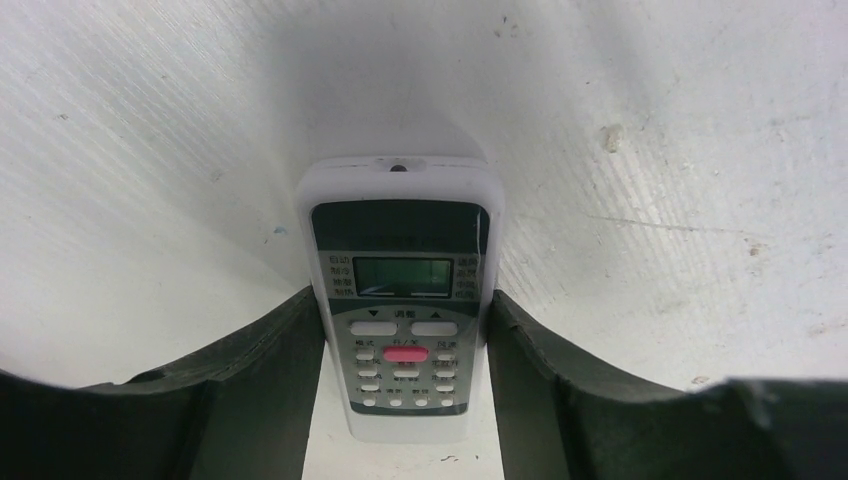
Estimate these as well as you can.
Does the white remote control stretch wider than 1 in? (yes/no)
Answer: yes
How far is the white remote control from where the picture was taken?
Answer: It's roughly 4.2 in from the lens.
